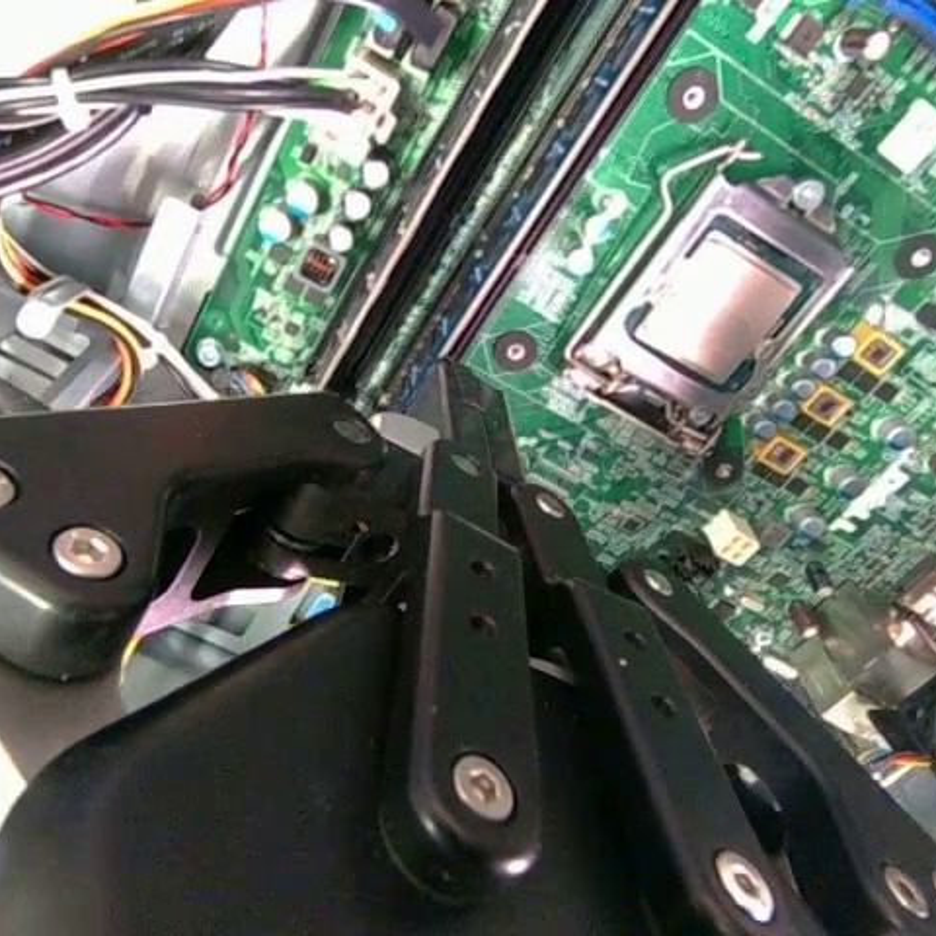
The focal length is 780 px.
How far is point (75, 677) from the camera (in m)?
0.074
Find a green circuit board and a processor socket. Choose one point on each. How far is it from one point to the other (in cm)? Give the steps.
Green circuit board: pixel (929, 233), depth ≈ 19.5 cm
Processor socket: pixel (685, 336), depth ≈ 20.6 cm
Gap in the image plane ≈ 6.4 cm
Depth gap = 20.6 - 19.5 = 1.1 cm
Distance = √(gap in the image plane² + depth gap²) = √(6.4² + 1.1²) = 6.5 cm
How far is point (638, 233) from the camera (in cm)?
19.8
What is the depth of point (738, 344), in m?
0.206
